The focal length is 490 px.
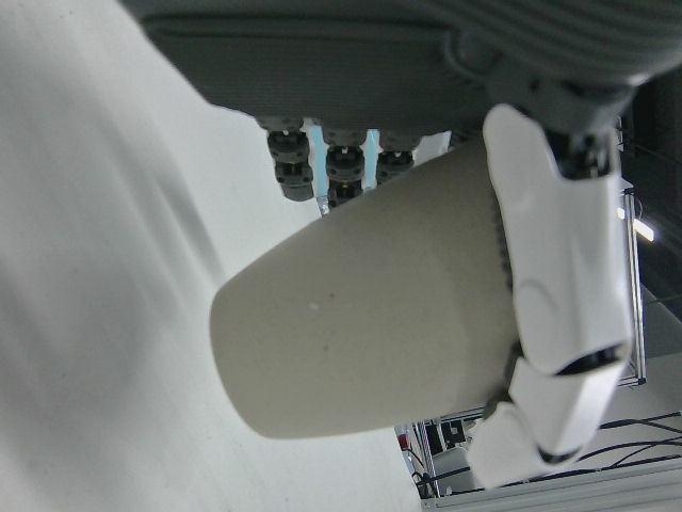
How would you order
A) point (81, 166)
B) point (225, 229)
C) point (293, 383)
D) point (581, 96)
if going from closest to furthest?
point (581, 96)
point (293, 383)
point (81, 166)
point (225, 229)

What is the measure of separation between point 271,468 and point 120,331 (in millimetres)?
146

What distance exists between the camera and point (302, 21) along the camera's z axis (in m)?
0.071

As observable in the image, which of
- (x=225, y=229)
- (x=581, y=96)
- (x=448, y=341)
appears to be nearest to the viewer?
(x=581, y=96)

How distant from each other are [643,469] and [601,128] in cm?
86.5

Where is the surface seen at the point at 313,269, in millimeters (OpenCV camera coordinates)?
(-7, 4, 118)

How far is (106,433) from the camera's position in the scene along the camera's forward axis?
170 millimetres

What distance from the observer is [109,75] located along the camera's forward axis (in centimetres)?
22.6

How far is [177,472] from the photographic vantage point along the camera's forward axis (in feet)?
0.667

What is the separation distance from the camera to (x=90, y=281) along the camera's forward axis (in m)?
0.180

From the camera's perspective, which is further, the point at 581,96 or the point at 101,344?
the point at 101,344

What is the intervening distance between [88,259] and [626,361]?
17.4 centimetres

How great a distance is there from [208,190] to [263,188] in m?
0.111

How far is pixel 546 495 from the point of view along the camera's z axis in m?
0.767

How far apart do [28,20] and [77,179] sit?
61 mm

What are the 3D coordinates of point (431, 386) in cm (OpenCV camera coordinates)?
(1.9, 2.9, 10.8)

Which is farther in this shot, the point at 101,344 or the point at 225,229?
the point at 225,229

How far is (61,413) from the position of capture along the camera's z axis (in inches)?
6.02

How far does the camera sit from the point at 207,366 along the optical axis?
0.812ft

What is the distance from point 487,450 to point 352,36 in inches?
3.43

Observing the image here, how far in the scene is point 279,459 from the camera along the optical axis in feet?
1.004

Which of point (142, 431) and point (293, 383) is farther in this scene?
point (142, 431)

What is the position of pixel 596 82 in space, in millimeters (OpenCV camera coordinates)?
(32, -22, 63)
